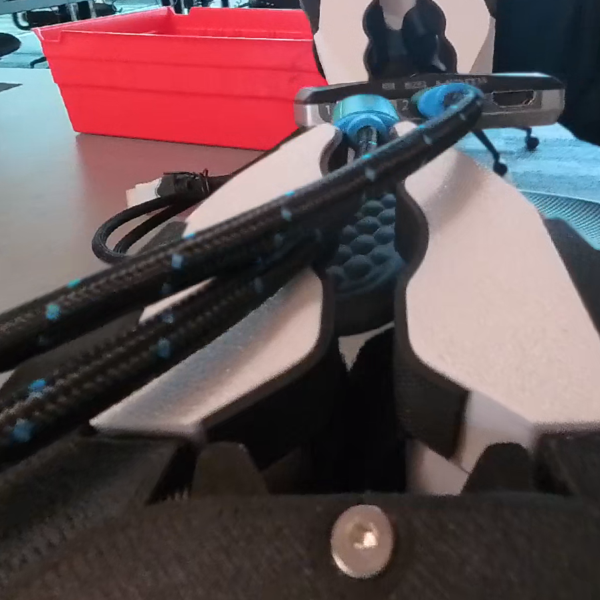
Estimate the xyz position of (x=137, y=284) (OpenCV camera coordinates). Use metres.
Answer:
(-0.019, -0.003, 0.069)

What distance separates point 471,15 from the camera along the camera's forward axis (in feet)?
0.70

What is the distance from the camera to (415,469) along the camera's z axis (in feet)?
0.65

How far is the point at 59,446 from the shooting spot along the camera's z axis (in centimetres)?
7.1

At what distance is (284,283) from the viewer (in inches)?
3.33

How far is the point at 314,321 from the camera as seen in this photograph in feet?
0.26

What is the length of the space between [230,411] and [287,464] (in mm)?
142

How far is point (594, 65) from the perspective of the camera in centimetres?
32.7

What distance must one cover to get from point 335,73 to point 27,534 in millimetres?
197

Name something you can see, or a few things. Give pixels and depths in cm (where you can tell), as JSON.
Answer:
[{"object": "braided cable", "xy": [365, 140]}, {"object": "switch", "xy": [522, 99], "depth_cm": 17.4}, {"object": "red bin", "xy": [178, 77], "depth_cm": 45.8}]

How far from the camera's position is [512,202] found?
0.09 meters

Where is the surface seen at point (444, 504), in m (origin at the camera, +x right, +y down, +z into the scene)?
(0.015, 0.019, 0.057)

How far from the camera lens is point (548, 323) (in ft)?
0.24

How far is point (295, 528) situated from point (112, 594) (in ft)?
0.05
